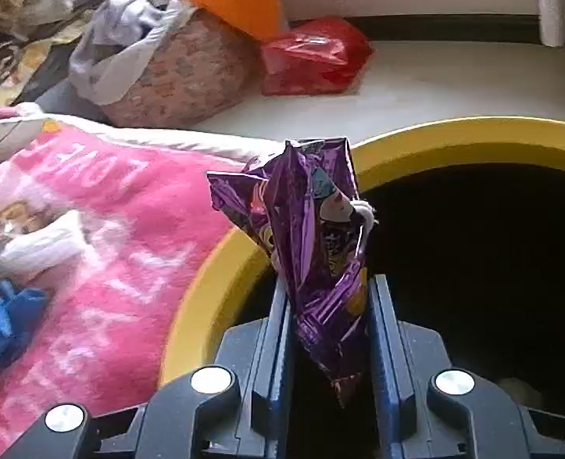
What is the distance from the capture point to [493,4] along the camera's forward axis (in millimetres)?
1208

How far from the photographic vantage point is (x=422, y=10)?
4.474 feet

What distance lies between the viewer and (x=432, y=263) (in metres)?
0.296

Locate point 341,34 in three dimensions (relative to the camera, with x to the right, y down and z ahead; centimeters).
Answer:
(18.5, -62.5, 144.4)

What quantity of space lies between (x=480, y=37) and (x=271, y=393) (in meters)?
1.516

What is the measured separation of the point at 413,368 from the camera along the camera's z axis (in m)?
0.087

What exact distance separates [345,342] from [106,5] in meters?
1.614

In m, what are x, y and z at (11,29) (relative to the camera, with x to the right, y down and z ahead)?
(-1.042, -0.704, 1.479)

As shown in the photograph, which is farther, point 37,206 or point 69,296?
point 37,206

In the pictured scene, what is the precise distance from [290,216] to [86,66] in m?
1.580

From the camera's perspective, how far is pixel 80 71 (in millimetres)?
1431

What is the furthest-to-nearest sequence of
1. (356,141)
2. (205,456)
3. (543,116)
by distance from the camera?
(356,141) → (543,116) → (205,456)

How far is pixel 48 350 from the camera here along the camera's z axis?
289 mm

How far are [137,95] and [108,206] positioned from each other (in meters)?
1.177

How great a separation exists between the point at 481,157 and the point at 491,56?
47.44 inches

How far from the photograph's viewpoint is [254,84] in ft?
5.249

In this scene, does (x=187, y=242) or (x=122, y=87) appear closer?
(x=187, y=242)

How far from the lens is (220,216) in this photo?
325mm

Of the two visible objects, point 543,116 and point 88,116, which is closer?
point 543,116

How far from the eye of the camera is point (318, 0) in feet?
5.067

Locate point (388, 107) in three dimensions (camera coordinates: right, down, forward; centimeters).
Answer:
(28.9, -33.2, 126.1)

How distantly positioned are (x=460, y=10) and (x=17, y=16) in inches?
61.18

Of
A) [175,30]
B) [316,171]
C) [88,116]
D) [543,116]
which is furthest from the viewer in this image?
[88,116]
